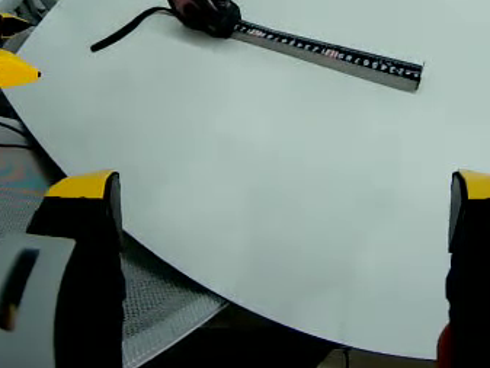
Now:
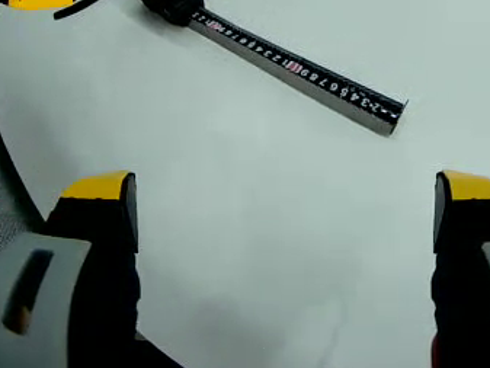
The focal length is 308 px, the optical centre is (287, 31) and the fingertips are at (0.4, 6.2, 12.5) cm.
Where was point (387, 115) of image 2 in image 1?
[411, 75]
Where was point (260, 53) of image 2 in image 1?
[301, 47]
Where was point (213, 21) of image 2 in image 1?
[253, 29]
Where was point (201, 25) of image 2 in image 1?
[243, 34]
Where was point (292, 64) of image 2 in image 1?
[330, 51]
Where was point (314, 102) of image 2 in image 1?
[350, 77]
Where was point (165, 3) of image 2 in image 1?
[209, 20]
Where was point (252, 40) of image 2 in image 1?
[291, 39]
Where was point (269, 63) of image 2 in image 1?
[310, 54]
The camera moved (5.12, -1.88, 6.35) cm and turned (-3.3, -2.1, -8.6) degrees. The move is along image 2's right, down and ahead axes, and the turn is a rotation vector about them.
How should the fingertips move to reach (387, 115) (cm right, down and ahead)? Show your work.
Same point in image 1: (411, 75)
Lens distortion: small
Corrected for the turn = (411, 75) rotated by (3.3, 2.1, 8.6) degrees = (416, 77)
Shift in y = 77 - 115 = -38 px
Pixels from centre = 77 - 31 = 46 px
Depth = (focal length · move down - pixels from centre · move ahead) / shift = (308 · (-1.88) - 46 · 6.35) / (-38) = (-579.04 - 292.1) / (-38) = -871.14 / (-38) = 22.9 cm
Right of the camera ≈ 7.9 cm
Down from the camera ≈ 6.7 cm
Offset = (right, down, depth) - fingertips = (7.9, 6.7, 22.9) - (0.4, 6.2, 12.5) = (7.5, 0.5, 10.4) cm
Would the fingertips close on that exact spot? no
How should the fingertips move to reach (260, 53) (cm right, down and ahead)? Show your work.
Same point in image 1: (301, 47)
Lens distortion: small
Corrected for the turn = (301, 47) rotated by (3.3, 2.1, 8.6) degrees = (311, 32)
Shift in x = 311 - 260 = 51 px
Pixels from centre = 311 - 287 = 24 px
Depth = (focal length · move right - pixels from centre · move ahead) / shift = (308 · 5.12 - 24 · 6.35) / 51 = (1576.96 - 152.4) / 51 = 1424.56 / 51 = 27.9 cm
Right of the camera = (x - centre x) · depth / focal length = (260 - 287) · 27.9 / 308 = -2.4 cm
Down from the camera = (y - centre y) · depth / focal length = (53 - 31) · 27.9 / 308 = 2.0 cm
Offset = (right, down, depth) - fingertips = (-2.4, 2.0, 27.9) - (0.4, 6.2, 12.5) = (-2.8, -4.2, 15.4) cm
Would the fingertips close on that exact spot? no
